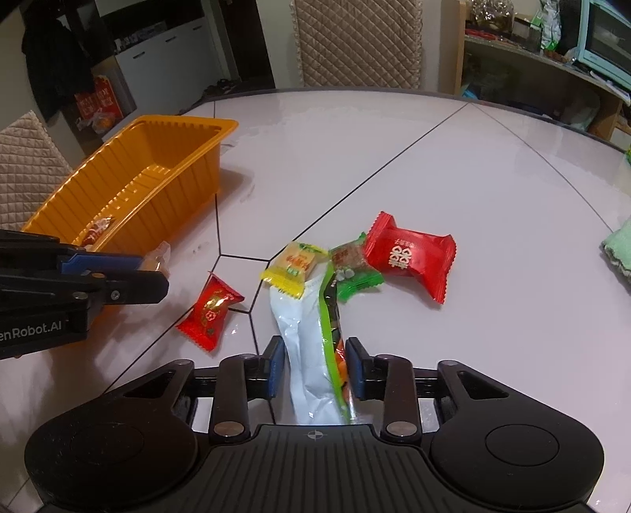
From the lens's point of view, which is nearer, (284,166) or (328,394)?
(328,394)

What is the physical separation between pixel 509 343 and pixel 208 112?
52.4 cm

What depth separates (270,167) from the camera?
0.30 meters

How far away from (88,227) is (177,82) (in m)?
2.44

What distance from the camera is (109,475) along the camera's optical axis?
34 mm

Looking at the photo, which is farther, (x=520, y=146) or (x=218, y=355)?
(x=520, y=146)

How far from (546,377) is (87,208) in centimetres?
49.3

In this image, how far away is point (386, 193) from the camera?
25.0cm

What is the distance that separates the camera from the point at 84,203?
28.3cm

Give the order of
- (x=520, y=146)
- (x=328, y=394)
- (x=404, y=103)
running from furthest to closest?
1. (x=404, y=103)
2. (x=520, y=146)
3. (x=328, y=394)

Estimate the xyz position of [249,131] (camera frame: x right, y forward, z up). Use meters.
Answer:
(-0.088, 0.355, 0.188)

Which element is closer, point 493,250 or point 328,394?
point 328,394

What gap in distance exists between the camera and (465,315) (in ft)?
0.58

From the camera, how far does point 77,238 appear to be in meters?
0.29

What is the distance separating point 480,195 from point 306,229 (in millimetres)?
166

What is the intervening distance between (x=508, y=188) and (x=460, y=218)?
0.08 m

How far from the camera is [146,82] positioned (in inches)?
64.48

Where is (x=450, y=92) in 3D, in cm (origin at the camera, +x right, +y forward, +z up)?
(42.2, 72.3, 56.1)

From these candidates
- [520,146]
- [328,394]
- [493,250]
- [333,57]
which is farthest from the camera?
[333,57]

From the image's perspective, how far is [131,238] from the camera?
0.20 meters

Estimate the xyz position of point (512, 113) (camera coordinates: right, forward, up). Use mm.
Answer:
(308, 333, 249)

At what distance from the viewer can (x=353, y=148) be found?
0.30 metres

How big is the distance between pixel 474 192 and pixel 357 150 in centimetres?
12.9
